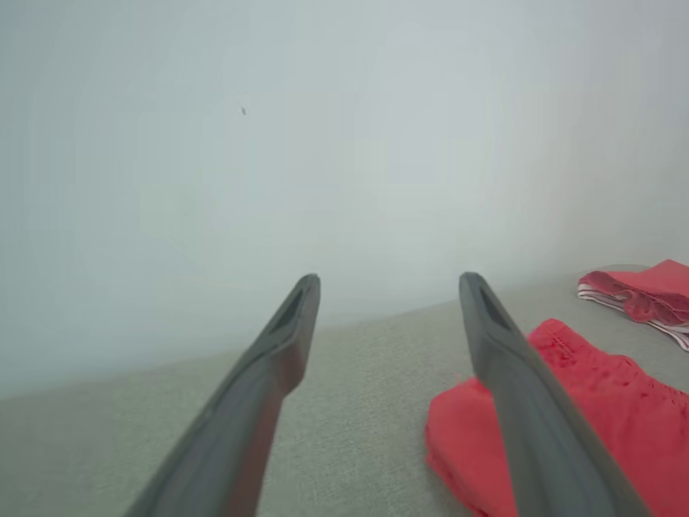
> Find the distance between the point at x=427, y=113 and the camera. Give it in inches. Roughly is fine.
~20 in
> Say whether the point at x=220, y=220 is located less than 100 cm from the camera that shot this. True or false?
true
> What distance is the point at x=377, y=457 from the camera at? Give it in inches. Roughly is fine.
~9 in
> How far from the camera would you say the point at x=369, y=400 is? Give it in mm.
~292 mm
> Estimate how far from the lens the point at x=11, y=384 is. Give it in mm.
~470 mm
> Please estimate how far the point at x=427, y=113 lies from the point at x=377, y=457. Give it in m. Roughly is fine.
~0.46 m
